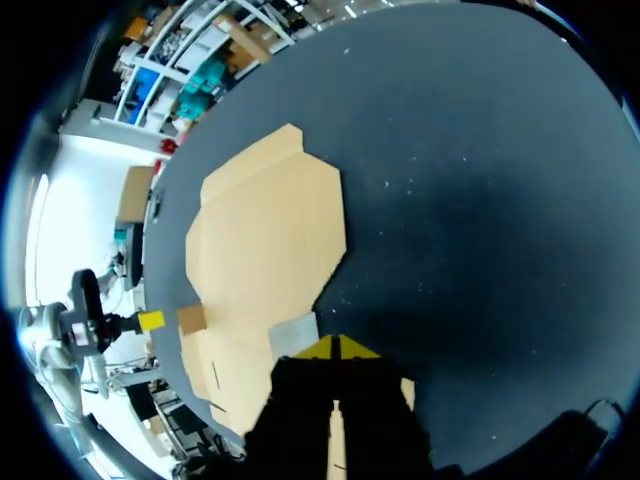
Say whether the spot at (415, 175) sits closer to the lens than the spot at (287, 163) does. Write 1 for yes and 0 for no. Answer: 1
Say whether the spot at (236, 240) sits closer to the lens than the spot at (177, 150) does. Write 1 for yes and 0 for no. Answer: 1
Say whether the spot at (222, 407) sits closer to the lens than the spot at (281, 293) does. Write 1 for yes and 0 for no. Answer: 0
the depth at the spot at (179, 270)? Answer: I'd estimate 30 cm.
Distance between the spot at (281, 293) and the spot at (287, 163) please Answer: roughly 12 cm
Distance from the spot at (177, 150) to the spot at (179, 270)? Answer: Around 37 cm.
